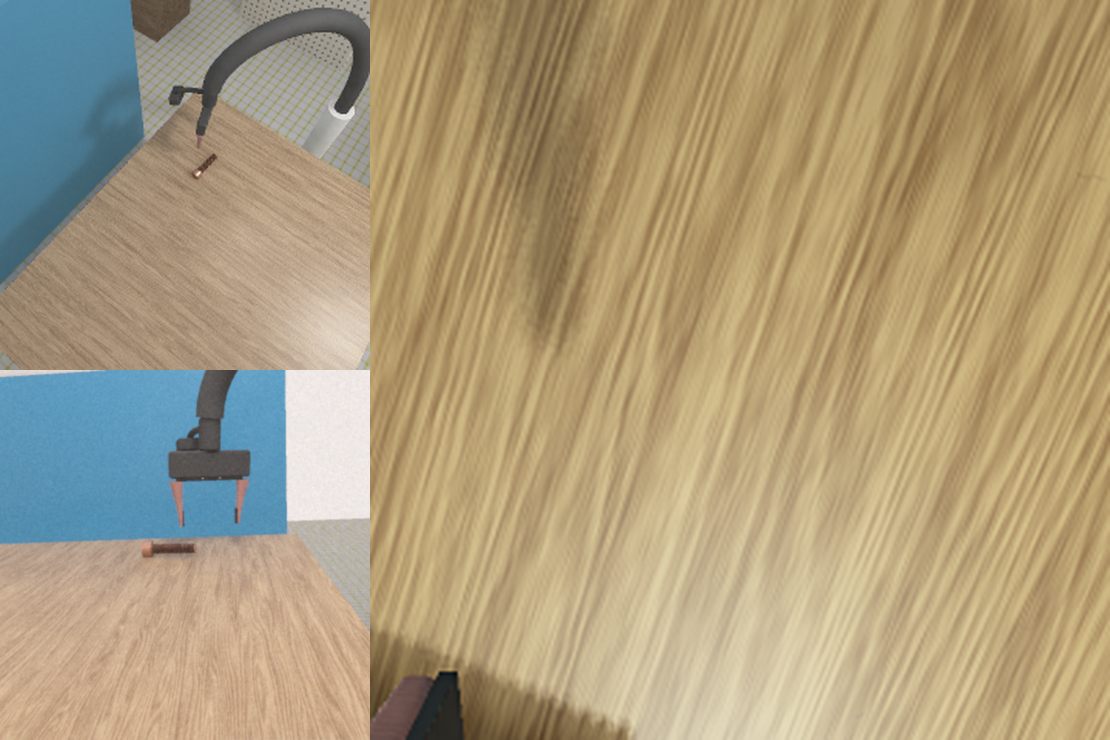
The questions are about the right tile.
depth of pixel (853, 340): 19.2 centimetres
3D dist pixel (565, 195) to pixel (429, 229): 2.2 centimetres
lens-to-pixel (922, 598) distance: 20.4 centimetres
pixel (565, 195) depth (from camera): 18.9 centimetres
depth at pixel (429, 229): 19.2 centimetres
